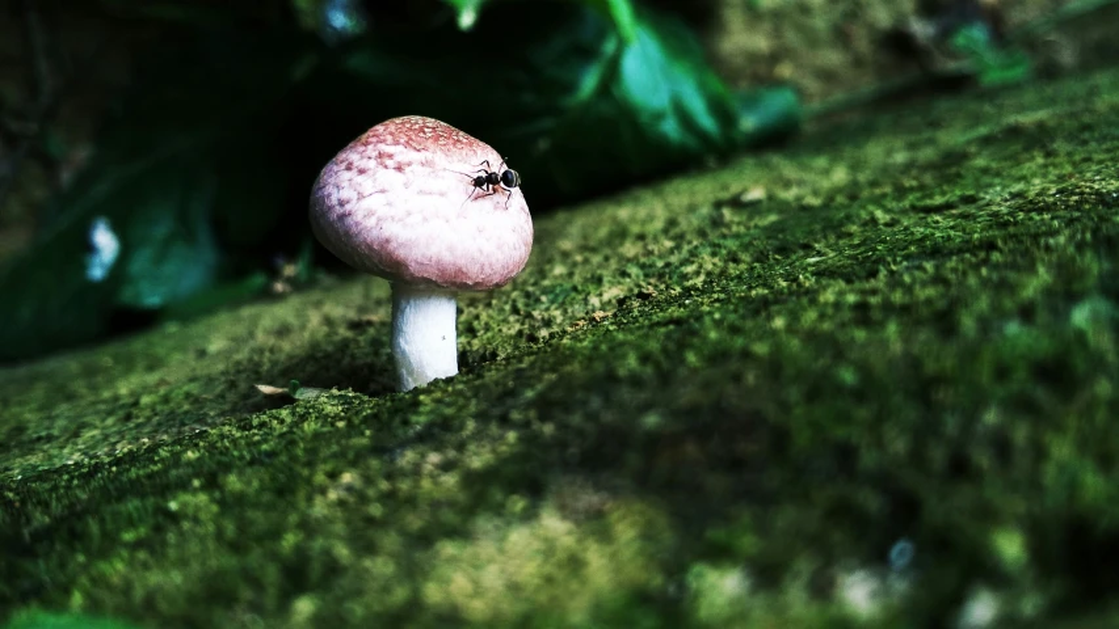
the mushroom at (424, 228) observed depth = 14 cm
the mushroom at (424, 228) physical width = 3 cm
